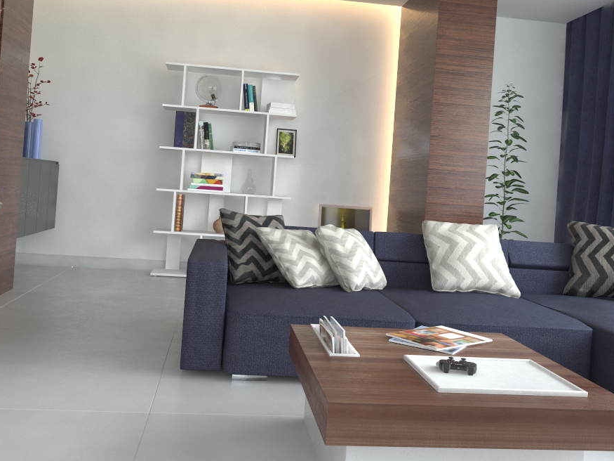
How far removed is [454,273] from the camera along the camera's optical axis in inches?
134

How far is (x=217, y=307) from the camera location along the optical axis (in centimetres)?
266

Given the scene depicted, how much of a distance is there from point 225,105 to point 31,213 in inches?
74.3

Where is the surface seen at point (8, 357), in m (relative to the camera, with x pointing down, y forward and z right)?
(0.56, 2.76, -1.32)

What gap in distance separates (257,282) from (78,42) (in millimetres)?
3258

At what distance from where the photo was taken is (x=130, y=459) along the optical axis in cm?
188

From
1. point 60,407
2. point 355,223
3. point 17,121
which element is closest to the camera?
point 60,407

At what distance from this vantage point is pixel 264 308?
2.70 metres

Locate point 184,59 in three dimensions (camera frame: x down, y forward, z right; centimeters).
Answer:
(-153, 545, -110)

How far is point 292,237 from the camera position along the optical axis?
3.30m

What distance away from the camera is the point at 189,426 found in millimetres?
2153

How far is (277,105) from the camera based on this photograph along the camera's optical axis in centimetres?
533

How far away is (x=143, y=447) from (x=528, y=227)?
475 centimetres

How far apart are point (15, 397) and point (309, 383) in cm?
121

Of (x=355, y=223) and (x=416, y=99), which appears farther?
(x=355, y=223)

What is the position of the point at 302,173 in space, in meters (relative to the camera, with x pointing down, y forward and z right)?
(-0.53, 5.68, -0.05)

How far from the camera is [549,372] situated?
184 cm

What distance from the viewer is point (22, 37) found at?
13.2 ft

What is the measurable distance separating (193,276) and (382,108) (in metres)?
3.57

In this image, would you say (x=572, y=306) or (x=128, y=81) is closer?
(x=572, y=306)

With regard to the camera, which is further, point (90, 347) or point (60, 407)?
point (90, 347)

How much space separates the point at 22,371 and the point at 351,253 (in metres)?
1.62

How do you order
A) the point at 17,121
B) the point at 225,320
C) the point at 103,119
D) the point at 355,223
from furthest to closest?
the point at 355,223 > the point at 103,119 > the point at 17,121 > the point at 225,320
